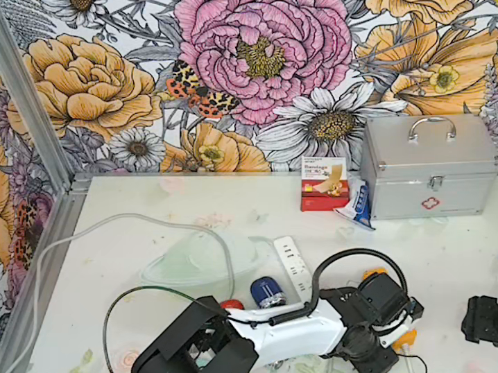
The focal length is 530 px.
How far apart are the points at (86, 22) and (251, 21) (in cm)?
30.7
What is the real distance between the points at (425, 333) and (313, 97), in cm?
53.2
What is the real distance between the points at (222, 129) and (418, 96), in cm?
43.2
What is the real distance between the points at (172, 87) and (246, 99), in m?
0.15
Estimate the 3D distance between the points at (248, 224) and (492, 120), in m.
0.58
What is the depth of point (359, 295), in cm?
76.7
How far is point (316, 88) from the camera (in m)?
1.09
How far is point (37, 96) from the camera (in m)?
1.10
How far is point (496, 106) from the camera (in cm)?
113.8
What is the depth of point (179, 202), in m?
1.21
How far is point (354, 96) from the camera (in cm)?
111.2
